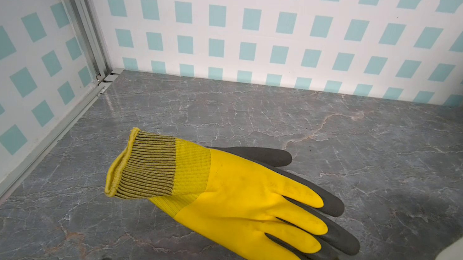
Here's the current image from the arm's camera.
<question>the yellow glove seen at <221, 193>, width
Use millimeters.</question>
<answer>79mm</answer>
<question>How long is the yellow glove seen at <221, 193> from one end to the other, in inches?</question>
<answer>7.4in</answer>
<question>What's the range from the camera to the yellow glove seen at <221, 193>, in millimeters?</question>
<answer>201mm</answer>
